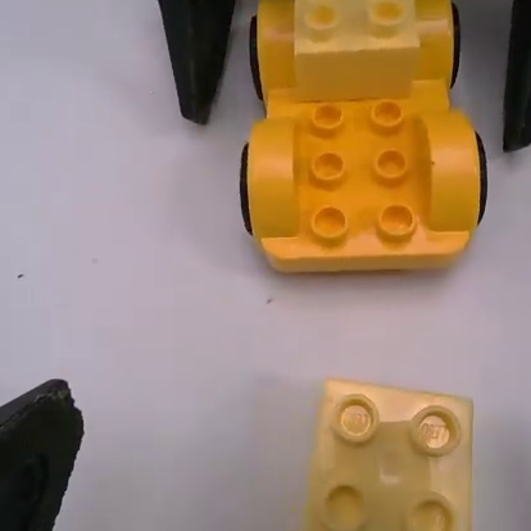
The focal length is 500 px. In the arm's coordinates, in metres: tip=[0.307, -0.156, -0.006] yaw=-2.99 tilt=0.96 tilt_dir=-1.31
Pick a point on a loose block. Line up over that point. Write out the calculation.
Loose block: at (394, 470)
Going straight down, the gripper lands at: (320, 419)
Gap right in the image ≈ 0.015 m
Gap up in the image ≈ -0.009 m
Image right, in the arm's axes = (cos(yaw), sin(yaw)) = (cos(-2.99), sin(-2.99)) = (-0.989, -0.151)
Image up, in the arm's axes = (-sin(yaw), cos(yaw)) = (0.151, -0.989)
Move = gap right × image right + gap up × image up = 0.015 × (-0.989, -0.151) + (-0.009) × (0.151, -0.989) = (-0.016, 0.007) m
Target = tip + move = (0.307, -0.156) + (-0.016, 0.007) = (0.291, -0.149) m
Length of the move = √((-0.016)² + 0.007²) = 0.017 m
Already lined up (within 0.02 m)? 0.017 < 0.02, so yes
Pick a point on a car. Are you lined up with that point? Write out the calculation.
Car: at (361, 191)
Going straight down, the gripper lands at: (320, 419)
Gap right in the image ≈ 0.011 m
Gap up in the image ≈ 0.055 m
Image right, in the arm's axes = (cos(yaw), sin(yaw)) = (cos(-2.99), sin(-2.99)) = (-0.989, -0.151)
Image up, in the arm's axes = (-sin(yaw), cos(yaw)) = (0.151, -0.989)
Move = gap right × image right + gap up × image up = 0.011 × (-0.989, -0.151) + 0.055 × (0.151, -0.989) = (-0.003, -0.056) m
Target = tip + move = (0.307, -0.156) + (-0.003, -0.056) = (0.304, -0.212) m
Length of the move = √((-0.003)² + (-0.056)²) = 0.056 m
Lined up (within 0.02 m)? 0.056 ≥ 0.02, so no
